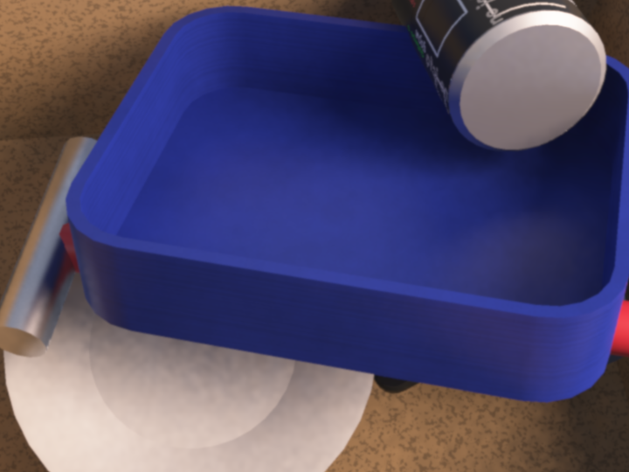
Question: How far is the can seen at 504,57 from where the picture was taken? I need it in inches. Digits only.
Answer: 19.4

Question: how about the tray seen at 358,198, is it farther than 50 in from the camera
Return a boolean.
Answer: False

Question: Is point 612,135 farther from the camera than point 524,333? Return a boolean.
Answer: True

